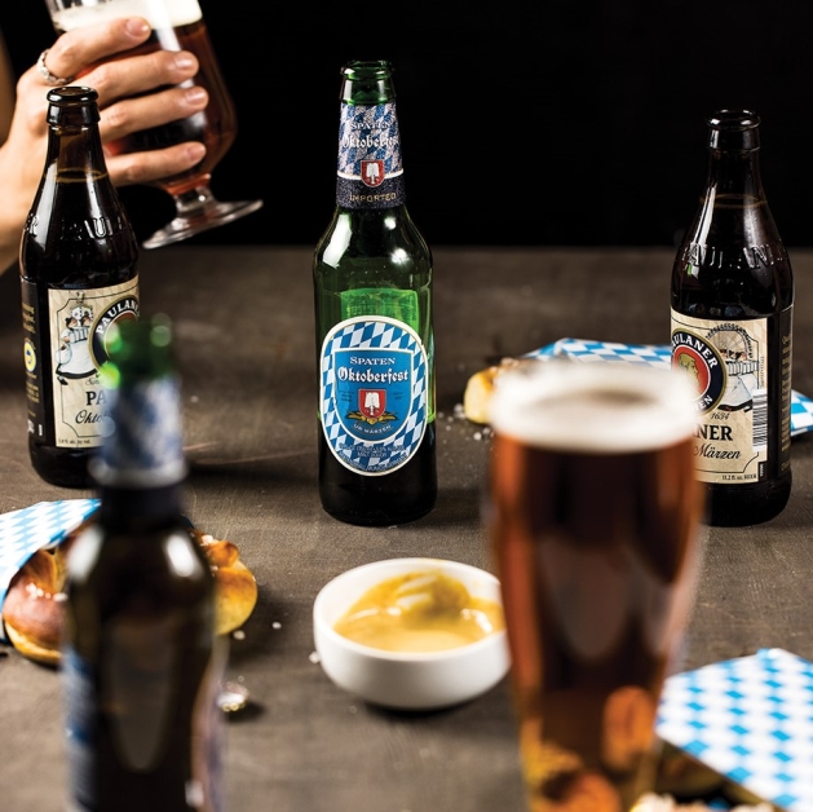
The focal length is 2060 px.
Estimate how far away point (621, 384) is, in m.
0.77
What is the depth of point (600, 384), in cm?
77.2
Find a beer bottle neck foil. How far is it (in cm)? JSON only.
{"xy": [141, 411], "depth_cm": 73.3}
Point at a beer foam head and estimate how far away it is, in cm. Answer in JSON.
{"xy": [593, 406], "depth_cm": 76.6}
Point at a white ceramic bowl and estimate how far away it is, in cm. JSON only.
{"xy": [409, 667], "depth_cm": 89.4}
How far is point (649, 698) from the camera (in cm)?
77.7
